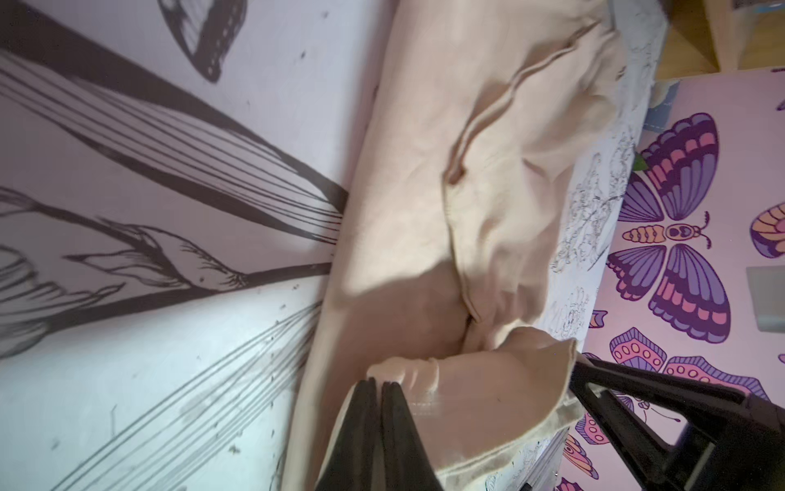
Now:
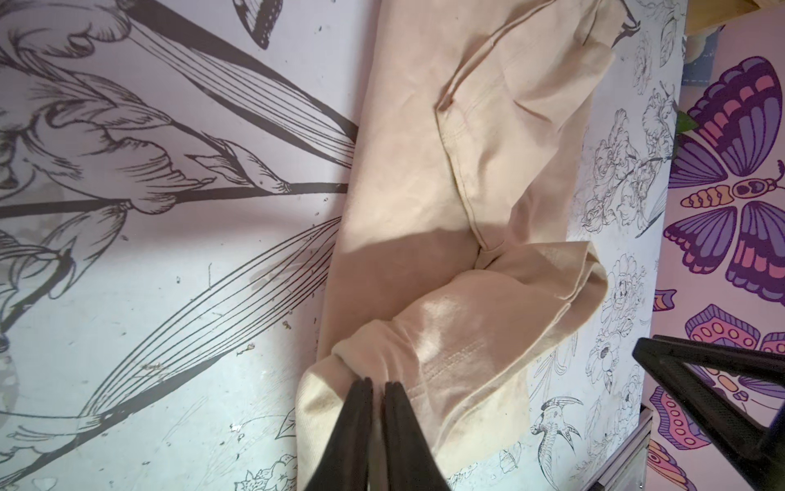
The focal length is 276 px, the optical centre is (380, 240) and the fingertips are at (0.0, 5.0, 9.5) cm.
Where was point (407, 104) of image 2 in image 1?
[412, 177]
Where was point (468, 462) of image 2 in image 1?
out of view
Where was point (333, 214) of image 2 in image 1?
[305, 302]
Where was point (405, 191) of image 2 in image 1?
[399, 271]
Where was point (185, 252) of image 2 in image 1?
[69, 401]
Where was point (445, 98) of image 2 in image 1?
[455, 165]
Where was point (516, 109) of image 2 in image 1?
[523, 170]
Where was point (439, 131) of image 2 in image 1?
[444, 202]
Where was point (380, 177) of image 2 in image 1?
[375, 265]
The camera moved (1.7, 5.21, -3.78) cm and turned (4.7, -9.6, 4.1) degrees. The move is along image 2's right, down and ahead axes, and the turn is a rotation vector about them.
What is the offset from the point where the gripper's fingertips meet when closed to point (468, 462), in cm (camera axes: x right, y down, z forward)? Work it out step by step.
In image 1: out of view, so can't triangulate
Depth ≈ 22.2 cm
Right of the camera ≈ 7.1 cm
Down from the camera ≈ 16.8 cm
From the fingertips = (right, down, depth) - fingertips = (7.1, 16.8, 22.2) - (0.0, 5.0, 9.5) = (7.1, 11.8, 12.7) cm
Between the fingers? no
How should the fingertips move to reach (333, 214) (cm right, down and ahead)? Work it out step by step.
In image 1: (305, 302)
Lens distortion: small
Without the rotation = (305, 302) rotated by (-4.7, 9.6, -4.1) degrees = (357, 328)
Parallax in y = 328 - 214 = 114 px
Pixels from centre = 328 - 240 = 88 px
Depth = (focal length · move down - pixels from centre · move ahead) / parallax = (276 · 5.21 - 88 · (-3.78)) / 114 = (1437.96 - (-332.64)) / 114 = 1770.6 / 114 = 15.5 cm
Right of the camera = (x - centre x) · depth / focal length = (333 - 380) · 15.5 / 276 = -2.6 cm
Down from the camera = (y - centre y) · depth / focal length = (214 - 240) · 15.5 / 276 = -1.5 cm
From the fingertips = (right, down, depth) - fingertips = (-2.6, -1.5, 15.5) - (0.0, 5.0, 9.5) = (-2.6, -6.5, 6.0) cm
Between the fingers? no
